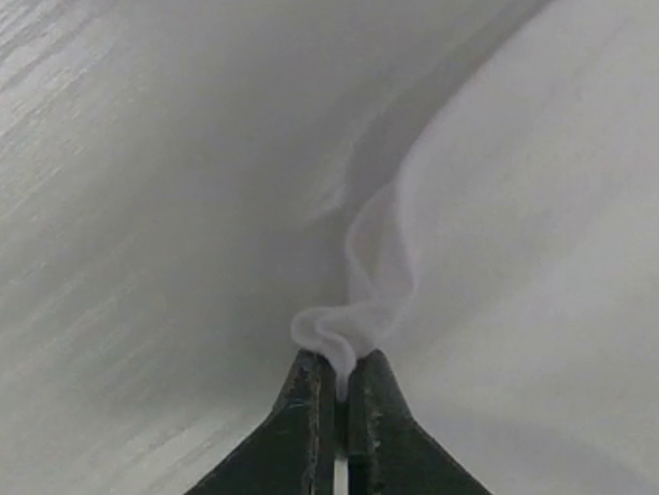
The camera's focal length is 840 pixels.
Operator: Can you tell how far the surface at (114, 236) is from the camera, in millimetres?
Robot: roughly 140 millimetres
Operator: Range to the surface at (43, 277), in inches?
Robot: roughly 5.5 inches
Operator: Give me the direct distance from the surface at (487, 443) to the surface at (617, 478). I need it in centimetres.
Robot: roughly 3.3 centimetres
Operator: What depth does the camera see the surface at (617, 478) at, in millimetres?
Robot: roughly 176 millimetres
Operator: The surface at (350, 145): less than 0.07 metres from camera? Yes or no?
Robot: no
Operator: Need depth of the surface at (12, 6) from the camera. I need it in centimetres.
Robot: roughly 12.7 centimetres
